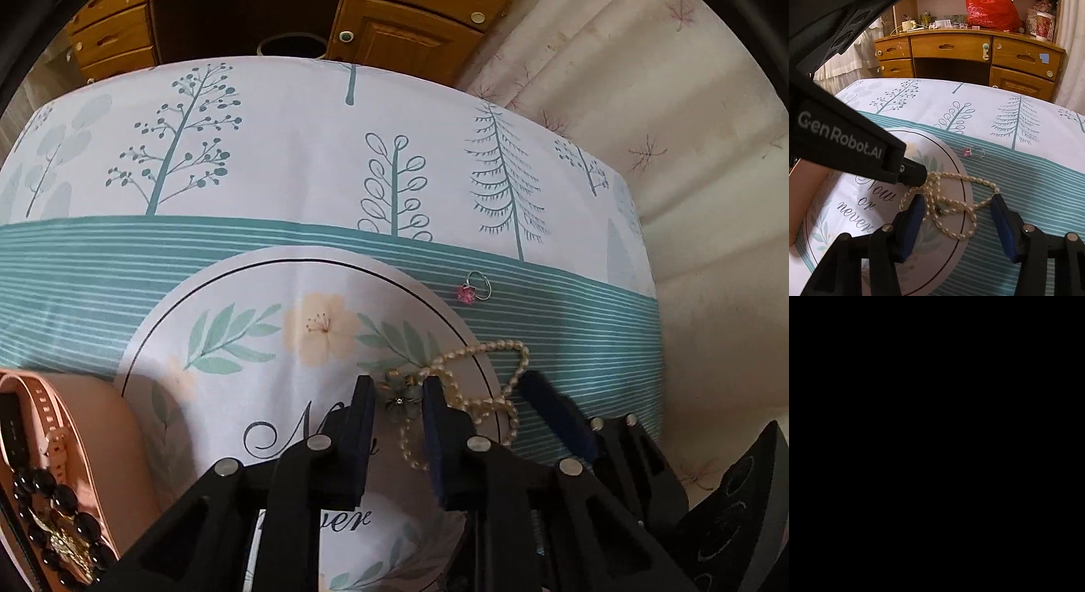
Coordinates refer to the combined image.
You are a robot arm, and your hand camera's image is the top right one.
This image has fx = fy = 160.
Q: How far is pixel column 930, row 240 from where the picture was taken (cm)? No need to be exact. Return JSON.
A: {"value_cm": 11}
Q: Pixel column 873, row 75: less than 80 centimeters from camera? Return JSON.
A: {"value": false}
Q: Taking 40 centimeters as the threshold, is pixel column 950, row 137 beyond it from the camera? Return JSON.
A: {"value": false}
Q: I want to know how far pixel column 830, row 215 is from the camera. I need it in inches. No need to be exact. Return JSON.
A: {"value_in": 5}
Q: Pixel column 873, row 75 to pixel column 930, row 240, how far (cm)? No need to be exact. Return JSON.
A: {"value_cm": 132}
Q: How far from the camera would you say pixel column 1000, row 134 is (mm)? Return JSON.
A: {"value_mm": 174}
